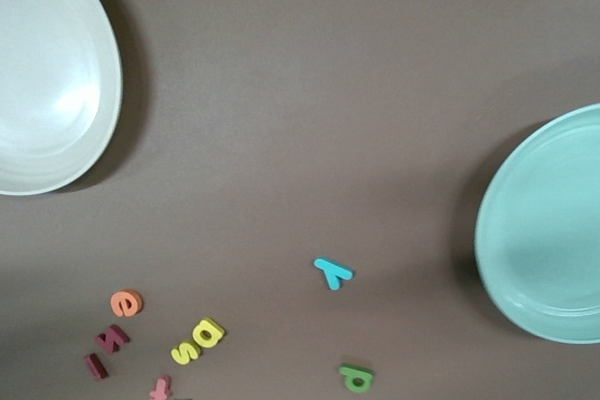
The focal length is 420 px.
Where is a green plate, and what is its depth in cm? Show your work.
Pixel: (588, 221)
Edge pixels: (582, 108), (582, 343)
Apparent span = 343 - 108 = 235 px
Real span: about 19.8 cm
Distance from the camera = focal length * real span / apparent span = 420 * 19.8 / 235 = 35.4 cm
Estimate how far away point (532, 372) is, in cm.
40.2
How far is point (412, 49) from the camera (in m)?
0.323
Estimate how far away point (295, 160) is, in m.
0.351
